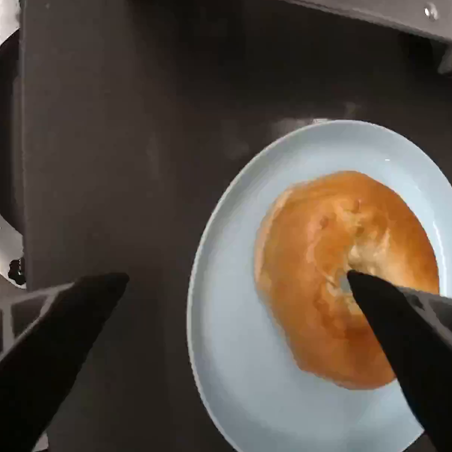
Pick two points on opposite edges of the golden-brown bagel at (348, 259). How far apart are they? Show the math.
True size ≈ 9.0 cm
Edge pixels: (296, 362), (386, 186)
Size in pixels = √((386 - 296)² + (362 - 186)²) = 198 px
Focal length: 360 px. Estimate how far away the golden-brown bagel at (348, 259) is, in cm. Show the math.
Depth = focal length · true size / size in pixels = 360 · 9.0 / 198 = 16.4 cm
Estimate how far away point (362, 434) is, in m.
0.18
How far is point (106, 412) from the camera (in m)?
0.15
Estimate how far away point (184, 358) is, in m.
0.16
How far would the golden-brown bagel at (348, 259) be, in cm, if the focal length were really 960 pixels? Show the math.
Depth = focal length · true size / size in pixels = 960 · 9.0 / 198 = 43.6 cm
